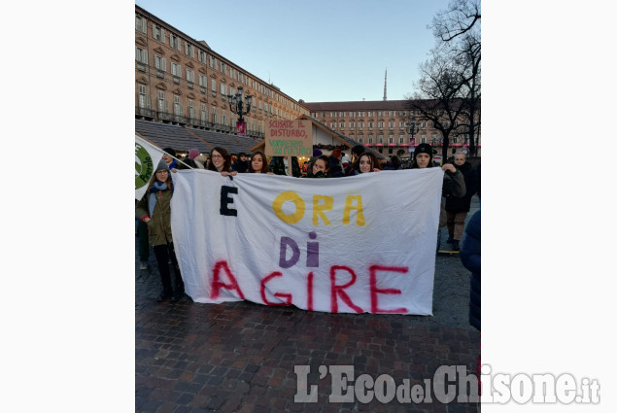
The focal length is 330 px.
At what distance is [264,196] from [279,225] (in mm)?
413

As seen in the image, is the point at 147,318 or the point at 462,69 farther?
the point at 462,69

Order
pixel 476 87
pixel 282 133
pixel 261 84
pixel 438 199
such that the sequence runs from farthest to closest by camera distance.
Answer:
pixel 261 84 → pixel 476 87 → pixel 282 133 → pixel 438 199

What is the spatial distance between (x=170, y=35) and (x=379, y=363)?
149 feet

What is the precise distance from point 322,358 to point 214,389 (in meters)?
0.95

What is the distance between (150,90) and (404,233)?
39672 mm

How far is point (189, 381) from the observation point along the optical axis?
2756 mm

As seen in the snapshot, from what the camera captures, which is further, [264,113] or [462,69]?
[264,113]

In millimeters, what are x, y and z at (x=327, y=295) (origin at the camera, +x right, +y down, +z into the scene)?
(231, 1064, 3969)

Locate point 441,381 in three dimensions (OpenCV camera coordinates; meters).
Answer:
(1.09, 1.43, 2.72)

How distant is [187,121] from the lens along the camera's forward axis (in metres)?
41.8

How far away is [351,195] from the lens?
395 centimetres

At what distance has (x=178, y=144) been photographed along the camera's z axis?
796 inches

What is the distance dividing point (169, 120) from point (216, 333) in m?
39.9

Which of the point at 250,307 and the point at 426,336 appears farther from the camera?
the point at 250,307

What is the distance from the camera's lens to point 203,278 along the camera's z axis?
4.32 metres

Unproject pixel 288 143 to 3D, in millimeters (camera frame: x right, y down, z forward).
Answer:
(-308, -952, 5027)

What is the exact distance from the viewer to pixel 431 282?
3803 mm

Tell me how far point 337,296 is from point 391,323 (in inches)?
26.2

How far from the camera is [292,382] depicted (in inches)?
107

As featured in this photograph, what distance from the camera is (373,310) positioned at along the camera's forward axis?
3.87 metres

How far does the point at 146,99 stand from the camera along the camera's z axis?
36.1 metres

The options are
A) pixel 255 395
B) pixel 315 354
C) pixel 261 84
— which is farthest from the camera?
pixel 261 84
